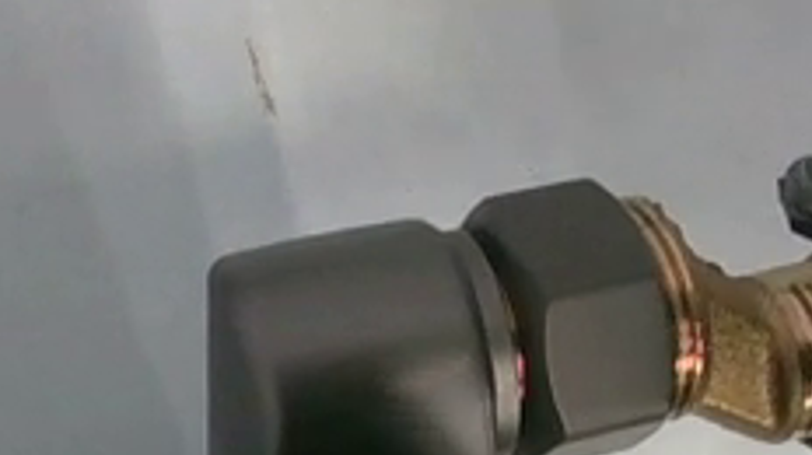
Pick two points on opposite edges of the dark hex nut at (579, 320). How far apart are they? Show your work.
True size: about 2.9 cm
Endpoints: (550, 185), (607, 449)
Apparent size = sqrt((607 - 550)^2 + (449 - 185)^2) = 270 px
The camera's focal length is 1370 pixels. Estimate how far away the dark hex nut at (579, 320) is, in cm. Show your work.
Distance = focal length * true size / apparent size = 1370 * 2.9 / 270 = 14.7 cm
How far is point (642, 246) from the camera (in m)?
0.143
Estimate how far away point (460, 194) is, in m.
0.201
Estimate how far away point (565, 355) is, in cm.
14.0
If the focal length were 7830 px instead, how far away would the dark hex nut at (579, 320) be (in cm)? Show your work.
Distance = focal length * true size / apparent size = 7830 * 2.9 / 270 = 84.1 cm
